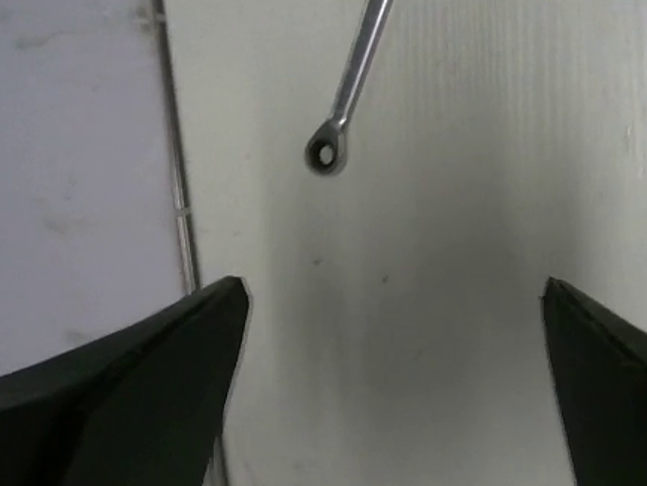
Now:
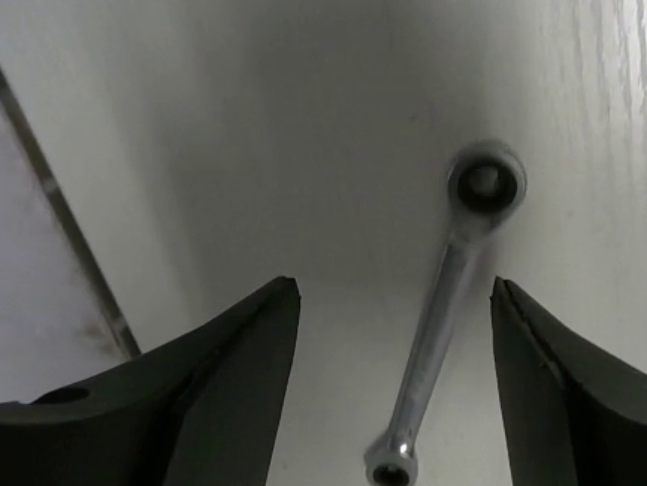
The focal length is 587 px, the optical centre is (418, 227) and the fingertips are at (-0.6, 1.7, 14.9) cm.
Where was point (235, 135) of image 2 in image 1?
out of view
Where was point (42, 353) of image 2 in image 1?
[104, 33]
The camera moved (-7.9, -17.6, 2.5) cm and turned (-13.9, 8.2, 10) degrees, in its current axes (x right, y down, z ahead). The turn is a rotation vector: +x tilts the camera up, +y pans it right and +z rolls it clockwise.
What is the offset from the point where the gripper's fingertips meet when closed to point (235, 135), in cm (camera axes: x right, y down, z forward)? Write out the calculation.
In image 1: out of view, so can't triangulate
Depth ≈ 17.1 cm
Right of the camera = (x - centre x) * depth / focal length = (235 - 418) * 17.1 / 587 = -5.3 cm
Down from the camera = (y - centre y) * depth / focal length = (135 - 227) * 17.1 / 587 = -2.7 cm
Offset = (right, down, depth) - fingertips = (-5.3, -2.7, 17.1) - (-0.6, 1.7, 14.9) = (-4.7, -4.4, 2.2) cm
Between the fingers? no
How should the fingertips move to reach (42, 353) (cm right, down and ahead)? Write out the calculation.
In image 1: (104, 33)
Lens distortion: small
Corrected for the turn = (104, 33) rotated by (13.9, -8.2, -10) degrees = (-111, -91)
Disparity in y = -91 - 353 = -444 px
Pixels from centre = -91 - 227 = -318 px
Depth = (focal length * move down - pixels from centre * move ahead) / disparity = (587 * (-17.6) - (-318) * 2.5) / (-444) = (-10331.2 - (-795)) / (-444) = -9536.2 / (-444) = 21.5 cm
Right of the camera ≈ -14.0 cm
Down from the camera ≈ 4.7 cm
Offset = (right, down, depth) - fingertips = (-14.0, 4.7, 21.5) - (-0.6, 1.7, 14.9) = (-13.4, 3.0, 6.6) cm
Between the fingers? no
